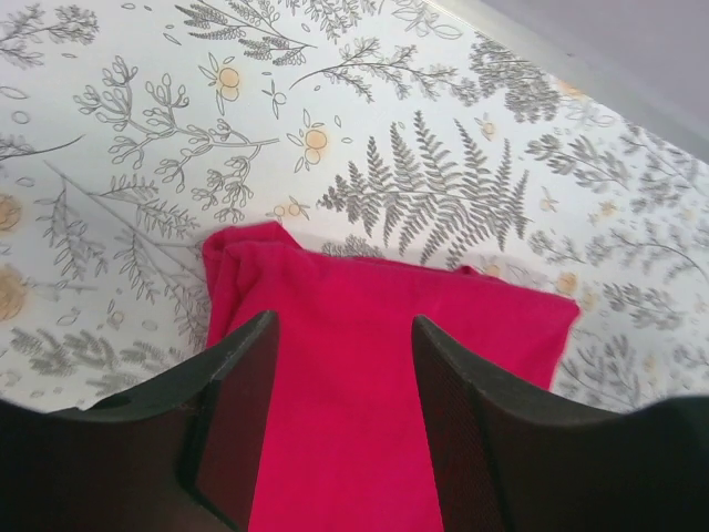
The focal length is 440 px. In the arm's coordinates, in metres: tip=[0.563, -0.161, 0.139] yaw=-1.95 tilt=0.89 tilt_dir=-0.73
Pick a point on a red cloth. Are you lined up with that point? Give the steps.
Red cloth: at (346, 460)
Going straight down, the gripper lands at: (281, 294)
Offset right in the picture ≈ 0.037 m
Offset up in the picture ≈ -0.099 m
Picture right, in the arm's axes = (cos(yaw), sin(yaw)) = (cos(-1.95), sin(-1.95)) = (-0.370, -0.929)
Picture up, in the arm's axes = (-sin(yaw), cos(yaw)) = (0.929, -0.370)
Move = offset right × picture right + offset up × picture up = 0.037 × (-0.370, -0.929) + (-0.099) × (0.929, -0.370) = (-0.106, 0.002) m
Target = tip + move = (0.563, -0.161) + (-0.106, 0.002) = (0.457, -0.159) m
Length of the move = √((-0.106)² + 0.002²) = 0.106 m
Lined up (within 0.02 m)? 0.106 ≥ 0.02, so no
